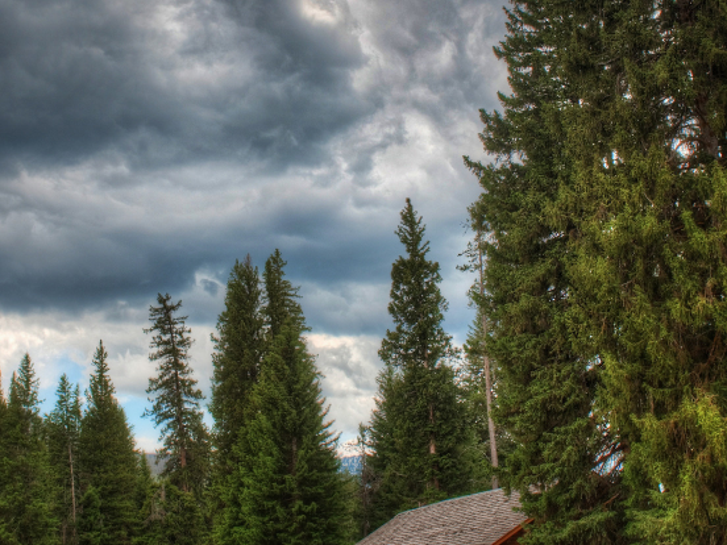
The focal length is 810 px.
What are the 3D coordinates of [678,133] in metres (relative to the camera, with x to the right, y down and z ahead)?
(8.89, -4.04, 23.76)

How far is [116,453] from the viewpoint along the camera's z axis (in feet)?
195

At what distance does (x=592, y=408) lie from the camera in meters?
25.6

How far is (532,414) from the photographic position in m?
25.8

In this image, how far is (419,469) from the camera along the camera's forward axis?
47.7 meters

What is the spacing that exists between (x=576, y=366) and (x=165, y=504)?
37679mm

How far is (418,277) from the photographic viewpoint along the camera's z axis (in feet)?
164

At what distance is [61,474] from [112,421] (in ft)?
27.7

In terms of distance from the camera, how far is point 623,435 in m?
22.7

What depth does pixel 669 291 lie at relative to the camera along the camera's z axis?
22284 millimetres

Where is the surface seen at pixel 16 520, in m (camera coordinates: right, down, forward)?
(-25.28, 17.89, 57.86)

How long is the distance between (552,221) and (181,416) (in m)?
36.7

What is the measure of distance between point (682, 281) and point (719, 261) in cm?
97

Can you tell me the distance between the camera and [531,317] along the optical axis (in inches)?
1057

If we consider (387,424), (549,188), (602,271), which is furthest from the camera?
(387,424)

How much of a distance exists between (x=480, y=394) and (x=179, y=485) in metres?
20.9

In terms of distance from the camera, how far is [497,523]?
3320cm

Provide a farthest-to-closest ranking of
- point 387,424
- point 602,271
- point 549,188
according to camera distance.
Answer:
point 387,424 > point 549,188 > point 602,271

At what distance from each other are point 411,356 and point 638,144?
27.1 m

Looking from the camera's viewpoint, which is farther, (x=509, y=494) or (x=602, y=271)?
(x=509, y=494)

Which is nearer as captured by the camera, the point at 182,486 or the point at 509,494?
the point at 509,494

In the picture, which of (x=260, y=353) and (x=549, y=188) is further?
(x=260, y=353)

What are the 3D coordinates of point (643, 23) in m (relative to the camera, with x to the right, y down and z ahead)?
(8.00, -7.28, 23.70)
